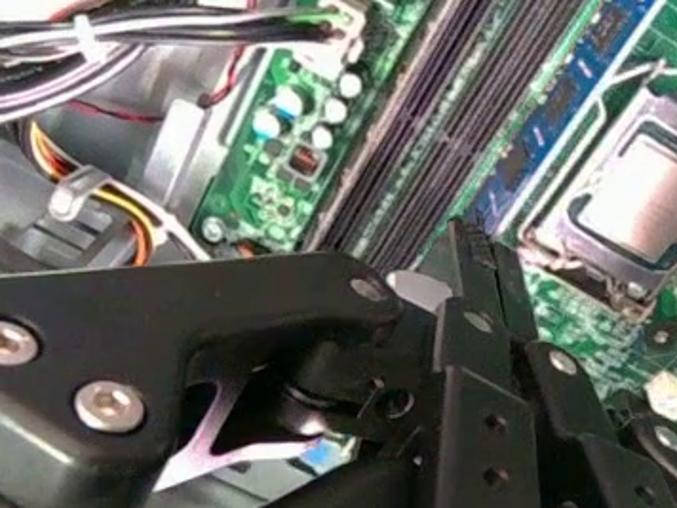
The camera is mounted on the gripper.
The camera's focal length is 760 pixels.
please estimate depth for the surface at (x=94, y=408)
0.075 m

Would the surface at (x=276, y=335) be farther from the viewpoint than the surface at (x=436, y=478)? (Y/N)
Y

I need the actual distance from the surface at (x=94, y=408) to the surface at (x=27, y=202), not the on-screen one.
0.177 m

